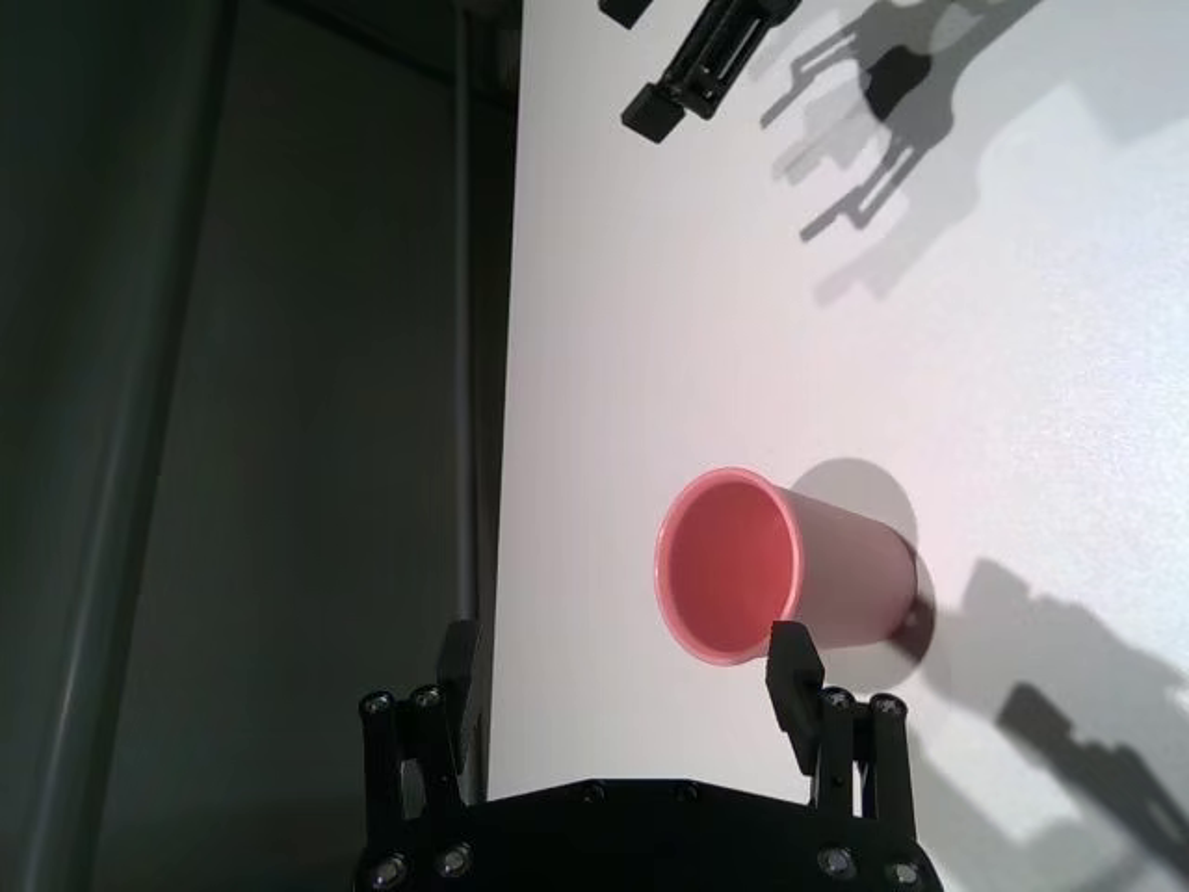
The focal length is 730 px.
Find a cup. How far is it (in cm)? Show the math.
Position in the image: (753, 552)
Edges: (658, 538), (894, 632)
Size in the image = √((894 - 658)² + (632 - 538)²) = 254 px
Actual size ≈ 9.7 cm
Distance from the camera = focal length · actual size / size in the image = 730 · 9.7 / 254 = 27.9 cm
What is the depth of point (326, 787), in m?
0.844
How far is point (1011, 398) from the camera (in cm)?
26.5
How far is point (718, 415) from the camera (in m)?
0.387
